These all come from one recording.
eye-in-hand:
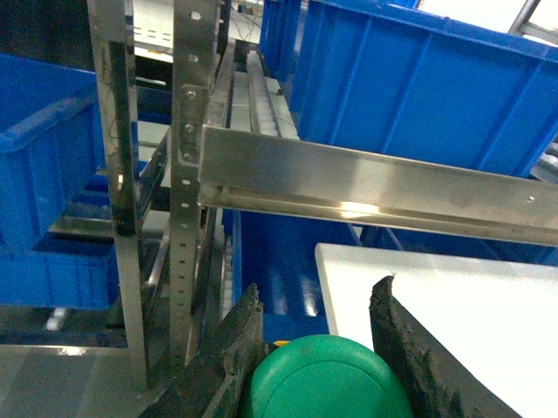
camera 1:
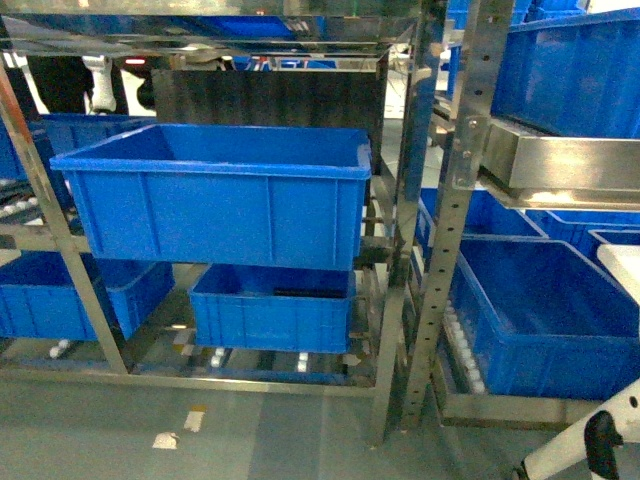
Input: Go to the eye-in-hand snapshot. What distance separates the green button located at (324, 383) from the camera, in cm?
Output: 7.2 cm
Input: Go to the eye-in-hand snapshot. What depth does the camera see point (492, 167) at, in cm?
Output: 45.0 cm
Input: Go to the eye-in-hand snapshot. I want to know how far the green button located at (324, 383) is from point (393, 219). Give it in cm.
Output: 41.4 cm
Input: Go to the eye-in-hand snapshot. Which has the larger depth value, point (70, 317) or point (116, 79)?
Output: point (70, 317)
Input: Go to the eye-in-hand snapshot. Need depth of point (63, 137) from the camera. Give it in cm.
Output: 47.6 cm
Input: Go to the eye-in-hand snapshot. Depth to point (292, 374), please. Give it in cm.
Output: 7.3 cm
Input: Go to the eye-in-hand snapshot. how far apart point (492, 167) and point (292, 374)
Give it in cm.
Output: 47.0 cm
